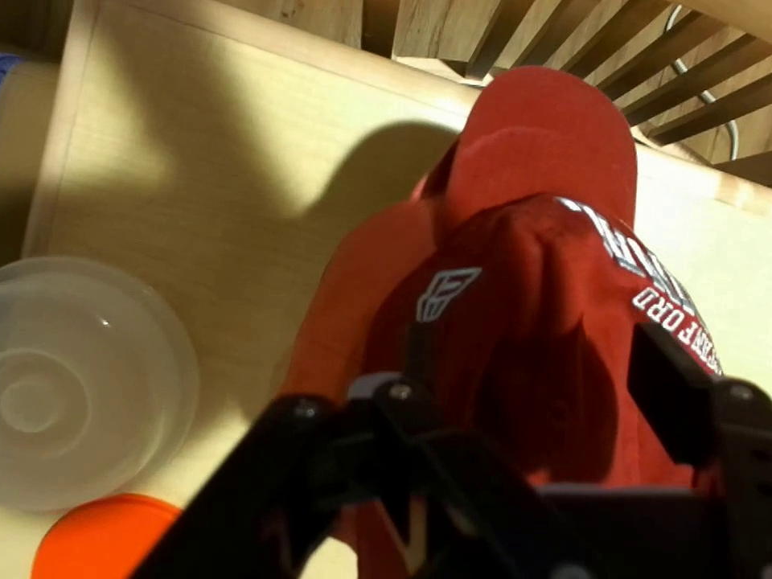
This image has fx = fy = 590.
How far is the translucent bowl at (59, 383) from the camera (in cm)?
44.0
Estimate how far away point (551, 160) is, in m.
0.25
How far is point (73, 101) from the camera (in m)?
0.45
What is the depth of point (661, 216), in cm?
49.3
